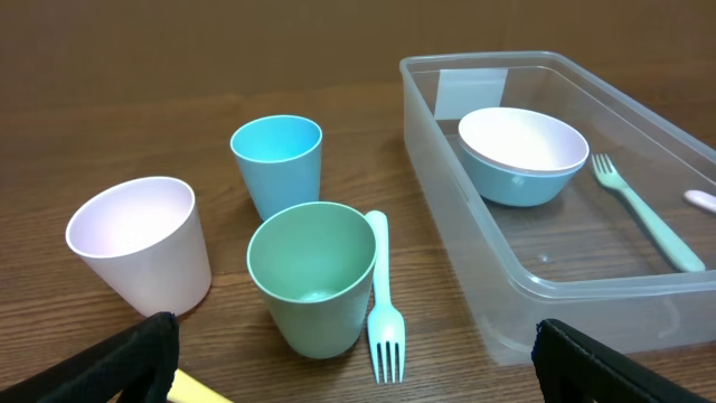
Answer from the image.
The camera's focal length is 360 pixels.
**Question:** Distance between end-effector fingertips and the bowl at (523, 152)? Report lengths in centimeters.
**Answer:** About 34.6 cm

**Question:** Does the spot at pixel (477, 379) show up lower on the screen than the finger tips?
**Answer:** Yes

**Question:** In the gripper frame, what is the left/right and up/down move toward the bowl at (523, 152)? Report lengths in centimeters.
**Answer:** Right 17.2 cm / down 4.9 cm

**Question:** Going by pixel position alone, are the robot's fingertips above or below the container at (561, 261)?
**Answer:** Below

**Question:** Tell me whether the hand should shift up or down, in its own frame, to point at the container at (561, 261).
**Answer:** Down

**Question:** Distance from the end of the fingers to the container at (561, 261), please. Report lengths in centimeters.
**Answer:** About 27.2 cm

